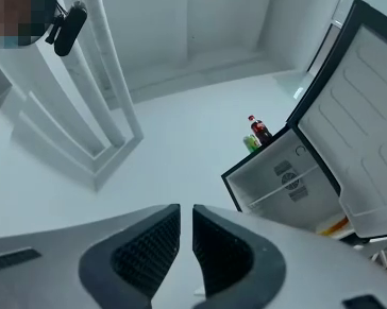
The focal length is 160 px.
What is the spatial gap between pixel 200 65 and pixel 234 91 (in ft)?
2.645

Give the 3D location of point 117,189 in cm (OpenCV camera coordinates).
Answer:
(-65.4, 31.7, 131.8)

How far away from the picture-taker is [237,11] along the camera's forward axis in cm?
176.6

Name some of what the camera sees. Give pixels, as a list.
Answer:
- shelf [284, 187]

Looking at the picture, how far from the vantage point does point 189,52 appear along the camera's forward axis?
2168mm

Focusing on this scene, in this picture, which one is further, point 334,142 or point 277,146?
point 277,146

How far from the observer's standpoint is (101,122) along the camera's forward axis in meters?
1.165

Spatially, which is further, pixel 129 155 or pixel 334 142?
pixel 129 155

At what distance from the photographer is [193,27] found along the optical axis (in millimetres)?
1812

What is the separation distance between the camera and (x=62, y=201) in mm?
842

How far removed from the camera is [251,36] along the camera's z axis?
2.225 meters

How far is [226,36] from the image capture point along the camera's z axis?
2.117 meters

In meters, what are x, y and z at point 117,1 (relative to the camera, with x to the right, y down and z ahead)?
(-0.855, -1.674, 1.194)

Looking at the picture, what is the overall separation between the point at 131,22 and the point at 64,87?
1353mm

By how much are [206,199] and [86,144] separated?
1.179m

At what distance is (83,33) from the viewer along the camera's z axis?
130.0 centimetres

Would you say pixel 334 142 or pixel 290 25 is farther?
pixel 290 25

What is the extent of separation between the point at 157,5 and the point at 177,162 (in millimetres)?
1858
